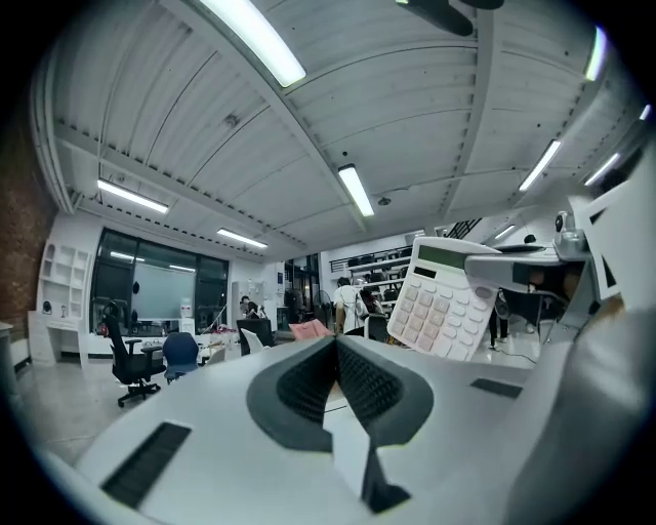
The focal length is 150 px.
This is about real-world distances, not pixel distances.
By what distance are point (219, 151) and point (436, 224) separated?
4.255 m

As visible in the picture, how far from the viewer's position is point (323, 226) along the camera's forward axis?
3.570 m

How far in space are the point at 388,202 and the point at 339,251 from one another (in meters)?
2.834

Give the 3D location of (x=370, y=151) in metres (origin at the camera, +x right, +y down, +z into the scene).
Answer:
(0.490, -1.393, 1.688)

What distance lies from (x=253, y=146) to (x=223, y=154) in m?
0.405

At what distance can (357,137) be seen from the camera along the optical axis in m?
1.496

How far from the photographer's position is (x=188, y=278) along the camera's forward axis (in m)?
3.119

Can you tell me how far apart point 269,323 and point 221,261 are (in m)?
3.333

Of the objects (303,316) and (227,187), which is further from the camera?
(303,316)

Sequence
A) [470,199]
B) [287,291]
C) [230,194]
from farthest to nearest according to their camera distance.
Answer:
[287,291], [470,199], [230,194]

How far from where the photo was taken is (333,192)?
246.1cm

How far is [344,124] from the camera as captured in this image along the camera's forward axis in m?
1.327

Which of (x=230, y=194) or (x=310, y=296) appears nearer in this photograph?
(x=230, y=194)

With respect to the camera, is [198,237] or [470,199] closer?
[470,199]

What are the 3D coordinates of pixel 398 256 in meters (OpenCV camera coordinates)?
(1.486, -0.087, 3.299)

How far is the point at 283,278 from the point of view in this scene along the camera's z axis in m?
4.840

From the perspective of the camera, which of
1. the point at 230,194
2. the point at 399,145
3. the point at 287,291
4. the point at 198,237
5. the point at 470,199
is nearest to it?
the point at 399,145

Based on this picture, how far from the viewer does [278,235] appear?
3585 mm

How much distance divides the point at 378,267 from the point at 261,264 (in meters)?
3.718

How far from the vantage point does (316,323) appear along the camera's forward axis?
2468 mm

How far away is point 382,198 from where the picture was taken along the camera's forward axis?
7.135 feet

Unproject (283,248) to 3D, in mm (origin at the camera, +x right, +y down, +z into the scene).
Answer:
(-1443, -361, 4464)

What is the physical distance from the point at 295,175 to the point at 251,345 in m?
2.267
